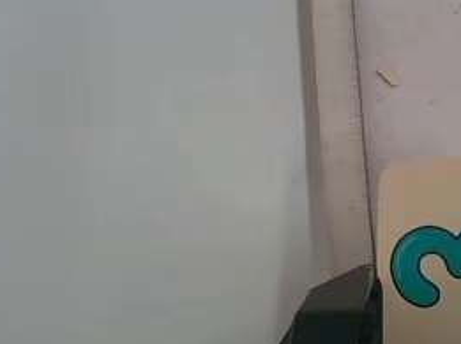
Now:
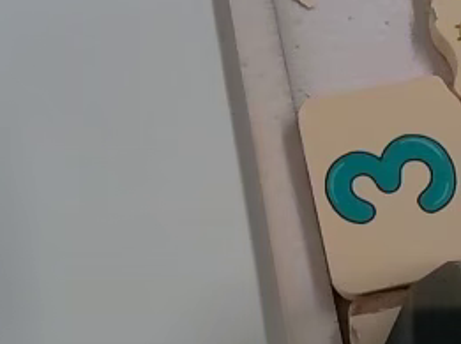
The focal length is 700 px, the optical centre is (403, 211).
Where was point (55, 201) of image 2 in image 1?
[148, 266]
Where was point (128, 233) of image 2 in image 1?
[209, 305]
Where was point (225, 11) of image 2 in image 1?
[312, 82]
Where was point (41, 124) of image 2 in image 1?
[138, 186]
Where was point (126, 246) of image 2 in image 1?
[207, 317]
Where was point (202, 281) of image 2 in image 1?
out of view
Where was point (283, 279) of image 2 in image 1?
out of view
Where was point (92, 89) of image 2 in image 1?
[184, 154]
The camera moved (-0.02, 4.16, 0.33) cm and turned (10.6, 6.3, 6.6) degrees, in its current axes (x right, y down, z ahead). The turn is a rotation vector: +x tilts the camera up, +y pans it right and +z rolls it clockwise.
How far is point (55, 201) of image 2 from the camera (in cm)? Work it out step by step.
Match in image 1: (148, 266)
Lens distortion: small
Without the rotation = (148, 266) rotated by (-10.6, -6.3, -6.6) degrees = (62, 442)
Parallax in y = 442 - 201 = 241 px
Pixels from centre = 442 - 211 = 231 px
Depth = (focal length * move down - pixels from centre * move ahead) / parallax = (700 * 4.16 - 231 * 0.33) / 241 = (2912 - 76.23) / 241 = 2835.77 / 241 = 11.8 cm
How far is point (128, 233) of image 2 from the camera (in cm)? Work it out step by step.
Match in image 1: (209, 305)
Lens distortion: small
Without the rotation = (209, 305) rotated by (-10.6, -6.3, -6.6) degrees = (133, 477)
Parallax in y = 477 - 233 = 244 px
Pixels from centre = 477 - 211 = 266 px
Depth = (focal length * move down - pixels from centre * move ahead) / parallax = (700 * 4.16 - 266 * 0.33) / 244 = (2912 - 87.78) / 244 = 2824.22 / 244 = 11.6 cm
